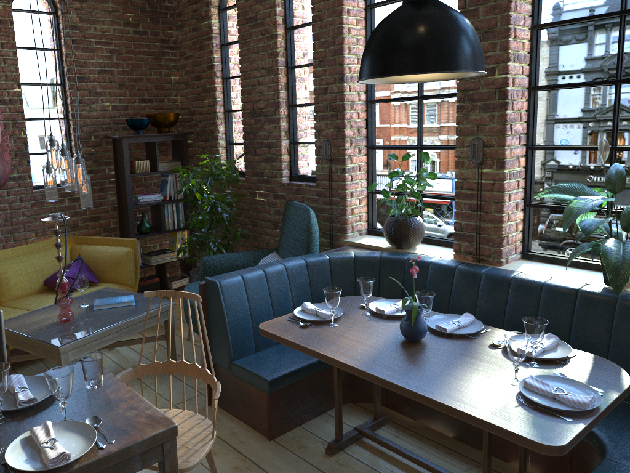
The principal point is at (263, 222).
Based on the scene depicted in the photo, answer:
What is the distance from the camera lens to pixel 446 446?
9.31ft

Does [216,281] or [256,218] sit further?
[256,218]

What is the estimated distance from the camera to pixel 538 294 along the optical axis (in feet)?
9.37

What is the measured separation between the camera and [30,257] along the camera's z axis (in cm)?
468

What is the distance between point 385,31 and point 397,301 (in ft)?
5.12

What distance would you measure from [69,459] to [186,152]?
4072 millimetres

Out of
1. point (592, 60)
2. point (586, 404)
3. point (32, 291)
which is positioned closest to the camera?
point (586, 404)

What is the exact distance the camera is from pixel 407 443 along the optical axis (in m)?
2.88

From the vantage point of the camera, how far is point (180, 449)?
2158mm

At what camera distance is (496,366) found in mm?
2274

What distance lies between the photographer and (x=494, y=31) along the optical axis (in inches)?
119

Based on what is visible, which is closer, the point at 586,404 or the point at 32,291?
the point at 586,404

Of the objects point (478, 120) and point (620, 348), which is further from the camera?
point (478, 120)

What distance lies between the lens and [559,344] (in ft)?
7.96

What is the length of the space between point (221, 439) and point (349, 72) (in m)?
2.62

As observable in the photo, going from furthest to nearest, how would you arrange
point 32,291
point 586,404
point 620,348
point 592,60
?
point 32,291 → point 592,60 → point 620,348 → point 586,404

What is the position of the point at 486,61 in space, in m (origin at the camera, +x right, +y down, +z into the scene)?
(1.26, -0.91, 3.07)

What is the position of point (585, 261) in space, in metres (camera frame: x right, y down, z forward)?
(1.82, 0.22, 3.07)

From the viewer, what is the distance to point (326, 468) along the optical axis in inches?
107

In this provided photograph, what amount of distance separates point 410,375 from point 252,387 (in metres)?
1.08

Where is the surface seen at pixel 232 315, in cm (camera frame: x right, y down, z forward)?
(-18, 54, 316)

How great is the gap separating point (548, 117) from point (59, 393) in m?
2.92

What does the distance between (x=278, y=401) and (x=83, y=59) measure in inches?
145
